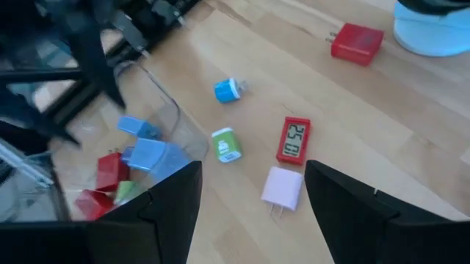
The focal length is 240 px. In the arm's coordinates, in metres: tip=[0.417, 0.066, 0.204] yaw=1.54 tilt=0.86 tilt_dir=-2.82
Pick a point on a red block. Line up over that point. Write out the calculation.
Red block: at (358, 40)
Spot straight below the gripper: (308, 215)
Gap right in the picture ≈ 0.097 m
Gap up in the picture ≈ 0.225 m
Picture right, in the arm's axes = (cos(yaw), sin(yaw)) = (cos(1.54), sin(1.54)) = (0.031, 1.000)
Picture up, in the arm's axes = (-sin(yaw), cos(yaw)) = (-1.000, 0.031)
Move = gap right × picture right + gap up × picture up = 0.097 × (0.031, 1.000) + 0.225 × (-1.000, 0.031) = (-0.222, 0.104) m
Goal = tip + move = (0.417, 0.066) + (-0.222, 0.104) = (0.195, 0.170) m
Distance to move = √((-0.222)² + 0.104²) = 0.245 m
Already lined up (within 0.02 m)? 0.245 ≥ 0.02, so no
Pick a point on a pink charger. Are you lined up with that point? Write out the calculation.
Pink charger: at (283, 185)
Spot straight below the gripper: (308, 215)
Gap right in the picture ≈ -0.023 m
Gap up in the picture ≈ 0.032 m
Picture right, in the arm's axes = (cos(yaw), sin(yaw)) = (cos(1.54), sin(1.54)) = (0.031, 1.000)
Picture up, in the arm's axes = (-sin(yaw), cos(yaw)) = (-1.000, 0.031)
Move = gap right × picture right + gap up × picture up = -0.023 × (0.031, 1.000) + 0.032 × (-1.000, 0.031) = (-0.033, -0.022) m
Goal = tip + move = (0.417, 0.066) + (-0.033, -0.022) = (0.384, 0.044) m
Distance to move = √((-0.033)² + (-0.022)²) = 0.040 m
Lined up (within 0.02 m)? 0.040 ≥ 0.02, so no
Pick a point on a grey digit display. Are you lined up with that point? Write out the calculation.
Grey digit display: at (296, 130)
Spot straight below the gripper: (308, 215)
Gap right in the picture ≈ -0.002 m
Gap up in the picture ≈ 0.108 m
Picture right, in the arm's axes = (cos(yaw), sin(yaw)) = (cos(1.54), sin(1.54)) = (0.031, 1.000)
Picture up, in the arm's axes = (-sin(yaw), cos(yaw)) = (-1.000, 0.031)
Move = gap right × picture right + gap up × picture up = -0.002 × (0.031, 1.000) + 0.108 × (-1.000, 0.031) = (-0.108, 0.001) m
Goal = tip + move = (0.417, 0.066) + (-0.108, 0.001) = (0.309, 0.067) m
Distance to move = √((-0.108)² + 0.001²) = 0.108 m
Lined up (within 0.02 m)? 0.108 ≥ 0.02, so no
